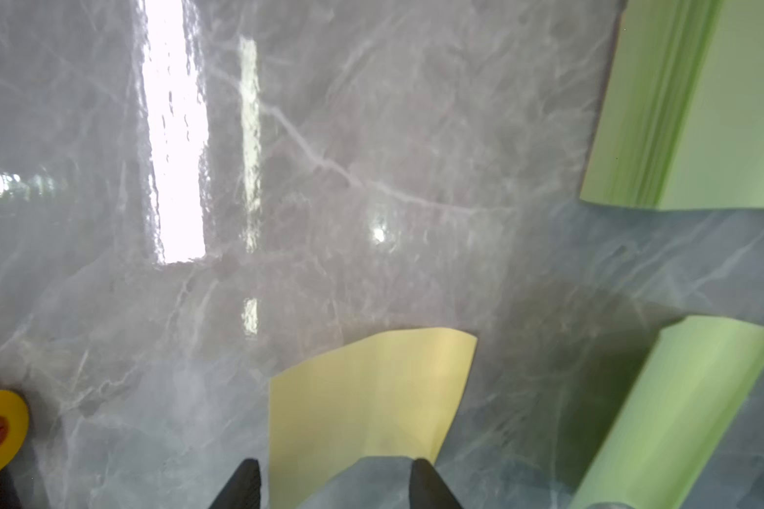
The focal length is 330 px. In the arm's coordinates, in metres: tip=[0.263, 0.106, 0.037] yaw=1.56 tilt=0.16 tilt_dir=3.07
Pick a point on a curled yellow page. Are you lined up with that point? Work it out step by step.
Curled yellow page: pixel (368, 400)
Where the gripper would land: (335, 407)
Error right in the picture ≈ 0.012 m
Error up in the picture ≈ 0.004 m
Picture right, in the arm's axes = (cos(yaw), sin(yaw)) = (cos(1.56), sin(1.56)) = (0.011, 1.000)
Picture up, in the arm's axes = (-sin(yaw), cos(yaw)) = (-1.000, 0.011)
Move = error right × picture right + error up × picture up = 0.012 × (0.011, 1.000) + 0.004 × (-1.000, 0.011) = (-0.004, 0.012) m
Goal = tip + move = (0.263, 0.106) + (-0.004, 0.012) = (0.259, 0.118) m
Length of the move = √((-0.004)² + 0.012²) = 0.013 m
Lined up (within 0.02 m)? 0.013 < 0.02, so yes
